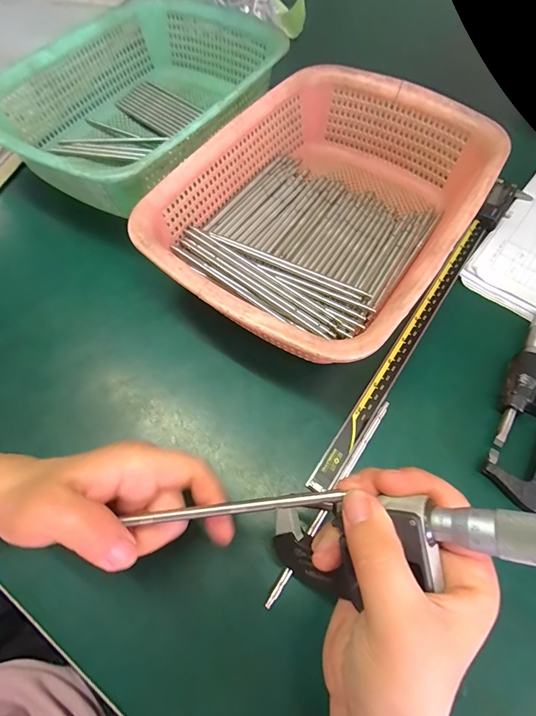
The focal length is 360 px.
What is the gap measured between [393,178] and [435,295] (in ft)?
0.514

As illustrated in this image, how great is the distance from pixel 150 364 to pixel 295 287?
0.141m

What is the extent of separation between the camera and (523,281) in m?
0.331

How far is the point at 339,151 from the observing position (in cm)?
40.7

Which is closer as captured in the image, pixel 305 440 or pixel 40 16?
pixel 305 440

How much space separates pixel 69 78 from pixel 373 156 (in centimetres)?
35.3

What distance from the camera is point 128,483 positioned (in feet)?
0.617

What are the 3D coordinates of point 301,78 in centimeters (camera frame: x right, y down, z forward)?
(3.4, -28.0, 36.0)

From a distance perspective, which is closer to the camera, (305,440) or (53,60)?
(305,440)

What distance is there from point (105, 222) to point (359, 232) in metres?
0.261

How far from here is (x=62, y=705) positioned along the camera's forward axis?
0.262 m

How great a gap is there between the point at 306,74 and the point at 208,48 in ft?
0.579

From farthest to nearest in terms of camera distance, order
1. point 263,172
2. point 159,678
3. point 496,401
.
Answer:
point 263,172 → point 496,401 → point 159,678

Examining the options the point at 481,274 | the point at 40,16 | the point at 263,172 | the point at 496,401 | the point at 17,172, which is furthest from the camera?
the point at 40,16

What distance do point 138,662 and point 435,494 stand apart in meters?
0.211

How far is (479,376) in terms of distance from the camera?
294 millimetres

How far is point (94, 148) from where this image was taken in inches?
16.19

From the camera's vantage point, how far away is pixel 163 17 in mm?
433

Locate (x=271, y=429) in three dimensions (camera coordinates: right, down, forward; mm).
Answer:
(2, 56, 279)

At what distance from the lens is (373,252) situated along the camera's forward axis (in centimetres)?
33.0

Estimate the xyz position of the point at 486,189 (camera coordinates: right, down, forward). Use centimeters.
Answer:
(17.4, -13.4, 28.4)

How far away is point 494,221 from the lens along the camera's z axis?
353 mm

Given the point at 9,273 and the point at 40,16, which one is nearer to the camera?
the point at 9,273
